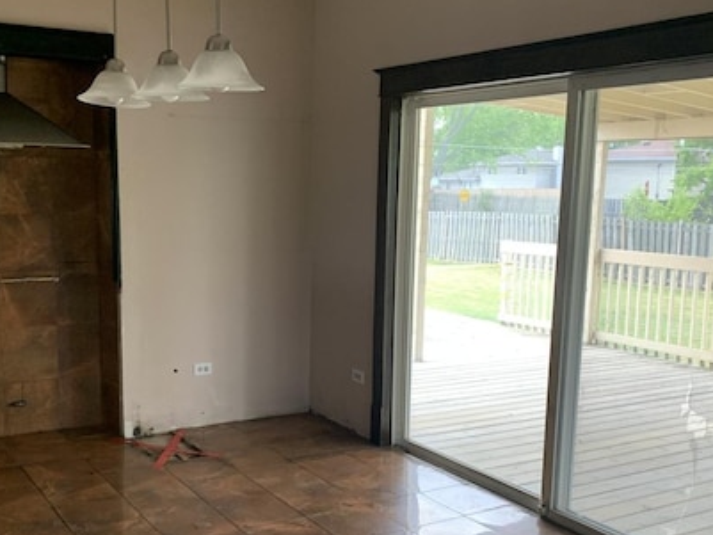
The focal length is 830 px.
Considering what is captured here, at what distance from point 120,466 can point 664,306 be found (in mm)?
2882

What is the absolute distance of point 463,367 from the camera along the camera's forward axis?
5067 millimetres

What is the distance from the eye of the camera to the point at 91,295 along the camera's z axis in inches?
204

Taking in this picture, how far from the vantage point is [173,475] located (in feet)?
14.3

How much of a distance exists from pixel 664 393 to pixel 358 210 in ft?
6.99

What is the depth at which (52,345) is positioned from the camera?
16.7 ft

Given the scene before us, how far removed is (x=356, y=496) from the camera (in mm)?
4166

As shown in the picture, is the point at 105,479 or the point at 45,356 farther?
the point at 45,356

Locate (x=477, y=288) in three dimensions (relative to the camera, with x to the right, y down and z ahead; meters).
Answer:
(0.66, 0.12, 4.67)

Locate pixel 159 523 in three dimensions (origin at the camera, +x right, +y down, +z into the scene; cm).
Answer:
(-91, 119, 372)

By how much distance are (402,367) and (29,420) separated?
2362 millimetres

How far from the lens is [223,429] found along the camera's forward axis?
521 centimetres

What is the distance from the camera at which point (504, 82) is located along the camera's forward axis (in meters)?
4.14

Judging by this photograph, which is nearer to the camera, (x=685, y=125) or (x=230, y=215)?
(x=685, y=125)

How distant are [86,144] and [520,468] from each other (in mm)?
3069

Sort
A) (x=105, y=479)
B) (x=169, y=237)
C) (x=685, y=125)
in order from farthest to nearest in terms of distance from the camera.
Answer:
(x=169, y=237) > (x=105, y=479) > (x=685, y=125)

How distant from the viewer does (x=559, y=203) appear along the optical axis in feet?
13.0

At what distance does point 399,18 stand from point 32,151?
90.2 inches

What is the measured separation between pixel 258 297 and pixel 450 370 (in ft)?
4.30

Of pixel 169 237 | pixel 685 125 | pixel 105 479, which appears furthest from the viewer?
pixel 169 237

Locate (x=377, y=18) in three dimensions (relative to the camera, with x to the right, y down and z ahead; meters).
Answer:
(0.11, -1.41, 4.86)

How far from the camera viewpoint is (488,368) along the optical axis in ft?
16.3
